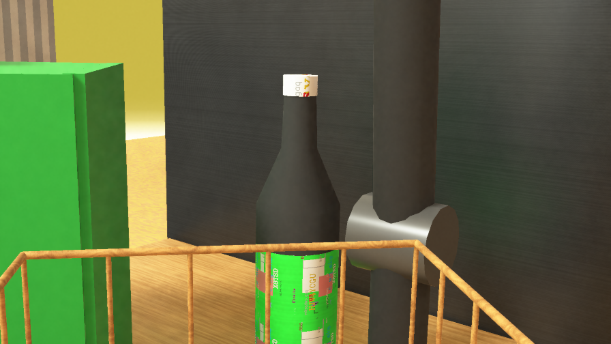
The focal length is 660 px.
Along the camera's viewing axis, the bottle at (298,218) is 55.8 cm out.
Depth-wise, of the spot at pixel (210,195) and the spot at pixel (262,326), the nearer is the spot at pixel (262,326).
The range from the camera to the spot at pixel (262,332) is 59.3 cm.
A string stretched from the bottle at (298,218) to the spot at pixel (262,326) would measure 11.1 cm.
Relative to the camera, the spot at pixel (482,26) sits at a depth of 73.2 cm.
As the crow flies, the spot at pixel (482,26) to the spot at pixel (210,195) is 50.7 cm.
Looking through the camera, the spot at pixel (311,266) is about 56.9 cm away.
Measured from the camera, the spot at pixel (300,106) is 56.3 cm away.
